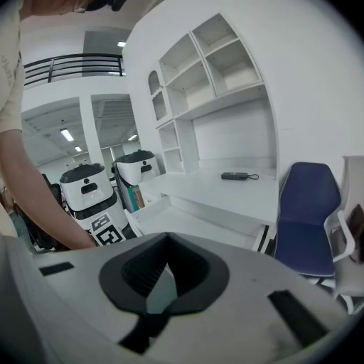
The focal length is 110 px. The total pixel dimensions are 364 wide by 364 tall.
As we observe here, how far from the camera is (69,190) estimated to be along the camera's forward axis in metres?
0.70

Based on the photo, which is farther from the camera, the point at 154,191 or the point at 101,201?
the point at 101,201

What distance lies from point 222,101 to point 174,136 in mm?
705

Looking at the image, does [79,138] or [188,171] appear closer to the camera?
[188,171]

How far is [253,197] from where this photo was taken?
0.43 meters

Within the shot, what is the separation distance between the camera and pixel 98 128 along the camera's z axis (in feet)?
9.64

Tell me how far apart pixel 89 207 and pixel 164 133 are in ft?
3.76

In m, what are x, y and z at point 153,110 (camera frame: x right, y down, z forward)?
(-0.289, -0.774, 0.976)

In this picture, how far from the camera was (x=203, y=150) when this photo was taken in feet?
3.52

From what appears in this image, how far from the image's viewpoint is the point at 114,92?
1.46 m

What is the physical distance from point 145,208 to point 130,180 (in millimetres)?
787

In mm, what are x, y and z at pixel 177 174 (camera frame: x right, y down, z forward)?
(-46, -76, 1076)

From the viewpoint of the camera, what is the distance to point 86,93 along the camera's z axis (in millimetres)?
1121

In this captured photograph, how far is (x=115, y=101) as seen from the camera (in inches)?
77.79

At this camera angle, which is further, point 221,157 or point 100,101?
point 100,101

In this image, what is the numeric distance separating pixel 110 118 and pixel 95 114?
2.111 feet

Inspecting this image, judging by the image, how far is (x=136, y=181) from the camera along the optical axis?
4.167 feet
